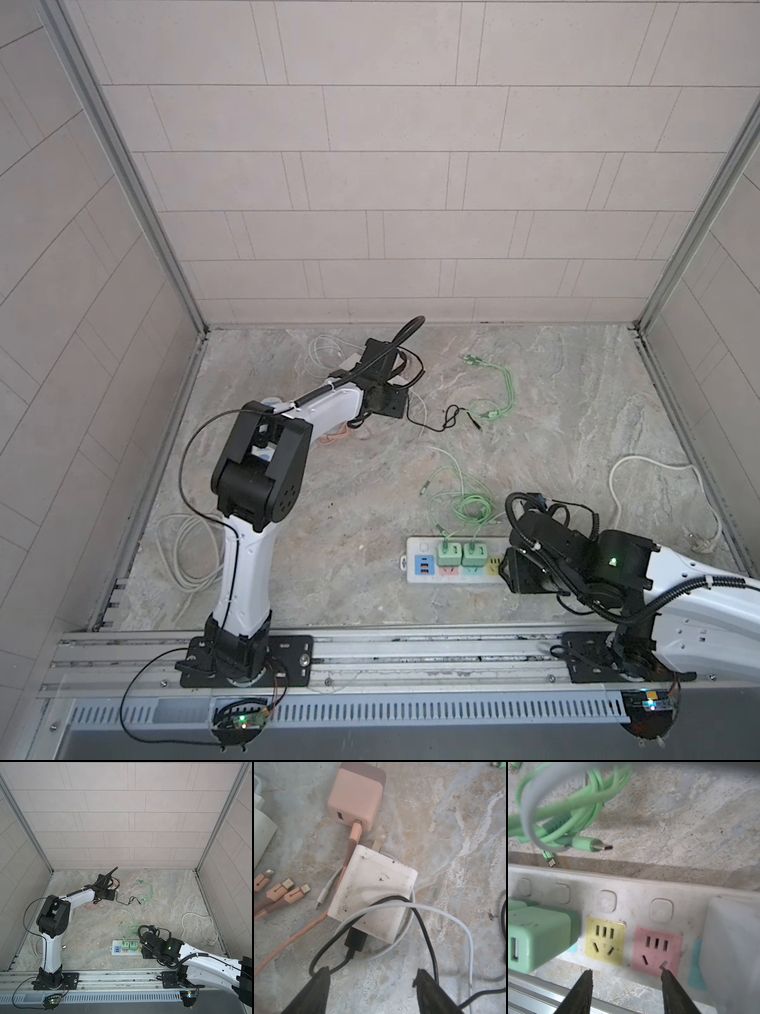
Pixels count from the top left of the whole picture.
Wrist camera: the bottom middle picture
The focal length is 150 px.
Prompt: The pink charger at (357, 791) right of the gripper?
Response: No

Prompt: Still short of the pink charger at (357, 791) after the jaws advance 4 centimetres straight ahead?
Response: Yes

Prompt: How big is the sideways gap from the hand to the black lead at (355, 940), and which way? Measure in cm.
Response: 1.3 centimetres to the left

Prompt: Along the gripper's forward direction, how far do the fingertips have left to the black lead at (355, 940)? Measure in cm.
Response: 2.8 centimetres

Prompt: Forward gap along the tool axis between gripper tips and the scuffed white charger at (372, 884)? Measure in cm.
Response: 3.9 centimetres

